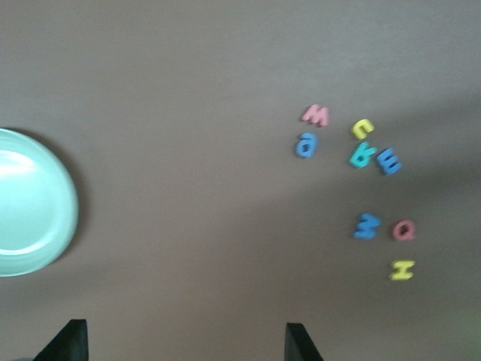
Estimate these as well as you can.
Compute the depth of the green plate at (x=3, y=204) in camera coordinates. Report lengths in cm.
Roughly 45.7 cm
Determine, in the wrist camera frame, whether the TCP must shift up or down to point straight at the green plate.
Up
what sideways move puts the gripper in line with the green plate (cm)?
27.0 cm left
